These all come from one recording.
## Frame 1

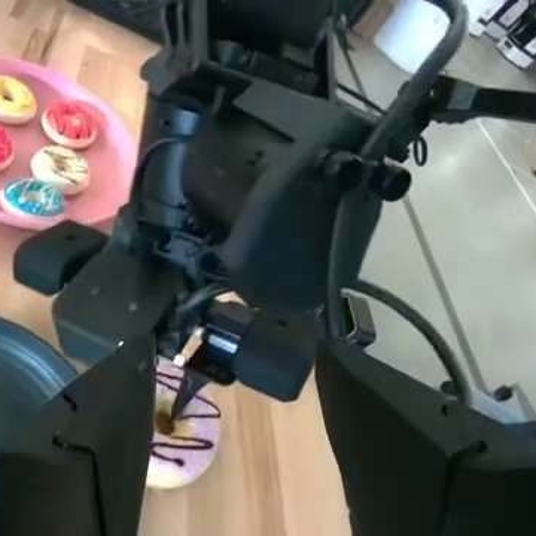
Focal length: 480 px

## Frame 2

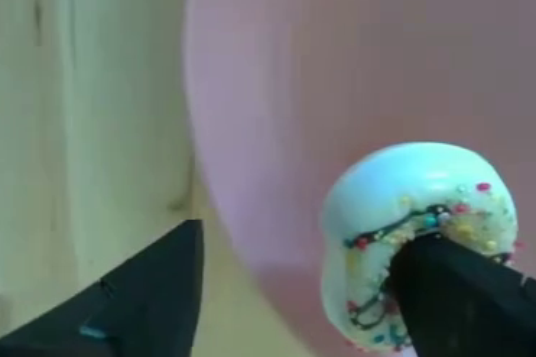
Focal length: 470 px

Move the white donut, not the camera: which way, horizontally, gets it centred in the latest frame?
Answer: Left.
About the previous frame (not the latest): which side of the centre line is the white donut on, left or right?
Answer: Left.
